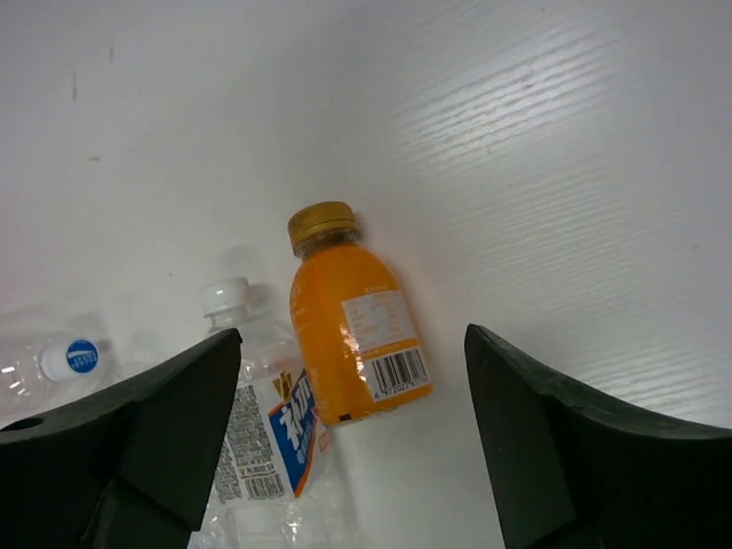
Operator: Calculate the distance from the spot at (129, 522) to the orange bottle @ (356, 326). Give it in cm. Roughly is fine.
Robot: 15 centimeters
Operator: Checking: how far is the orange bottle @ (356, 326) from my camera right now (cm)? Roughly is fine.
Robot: Around 23 centimeters.
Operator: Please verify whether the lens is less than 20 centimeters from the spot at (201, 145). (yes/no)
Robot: No
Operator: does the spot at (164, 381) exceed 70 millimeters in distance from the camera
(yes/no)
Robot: Yes
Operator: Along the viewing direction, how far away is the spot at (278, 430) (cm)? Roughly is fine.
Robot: Roughly 25 centimeters.
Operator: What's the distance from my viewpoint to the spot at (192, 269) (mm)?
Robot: The spot at (192, 269) sits about 329 millimeters away.
